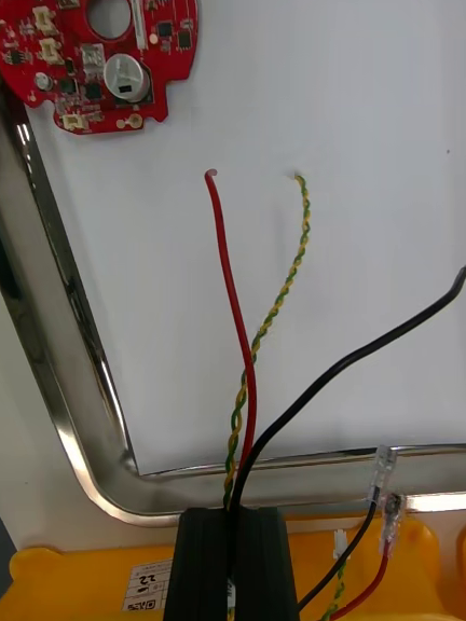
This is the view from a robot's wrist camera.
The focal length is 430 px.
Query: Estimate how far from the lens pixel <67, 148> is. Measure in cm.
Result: 20.3 cm.
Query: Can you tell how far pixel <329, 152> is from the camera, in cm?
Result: 18.9 cm.
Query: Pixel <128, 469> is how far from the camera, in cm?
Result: 25.2 cm.
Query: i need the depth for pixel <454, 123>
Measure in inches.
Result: 7.0 in.
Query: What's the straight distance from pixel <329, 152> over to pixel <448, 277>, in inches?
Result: 3.2 in.
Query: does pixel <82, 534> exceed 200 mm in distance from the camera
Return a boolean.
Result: True
